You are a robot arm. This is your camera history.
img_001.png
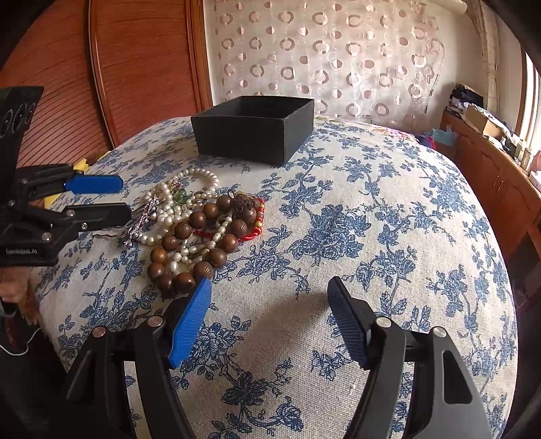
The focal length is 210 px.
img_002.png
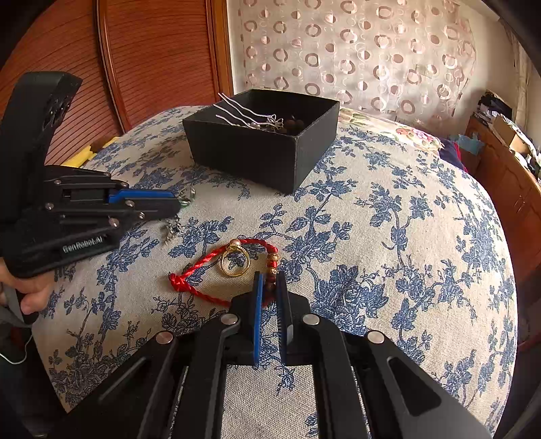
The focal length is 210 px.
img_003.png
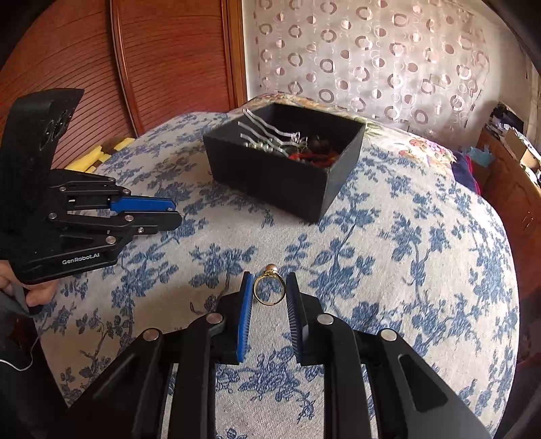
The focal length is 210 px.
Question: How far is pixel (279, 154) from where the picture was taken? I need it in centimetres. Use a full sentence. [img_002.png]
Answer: Looking through the camera, pixel (279, 154) is about 15.4 centimetres away.

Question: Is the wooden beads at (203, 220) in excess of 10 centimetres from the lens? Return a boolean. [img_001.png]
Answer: True

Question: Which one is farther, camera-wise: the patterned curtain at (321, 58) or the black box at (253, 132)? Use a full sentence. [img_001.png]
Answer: Out of the patterned curtain at (321, 58) and the black box at (253, 132), the one further from the camera is the patterned curtain.

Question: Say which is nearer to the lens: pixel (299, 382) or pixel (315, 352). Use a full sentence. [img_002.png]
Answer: Comparing pixel (299, 382) and pixel (315, 352), the smaller distance from the camera belongs to pixel (315, 352).

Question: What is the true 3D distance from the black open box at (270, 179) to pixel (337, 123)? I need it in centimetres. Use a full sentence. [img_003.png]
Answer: The straight-line distance between the black open box at (270, 179) and pixel (337, 123) is 12.2 centimetres.

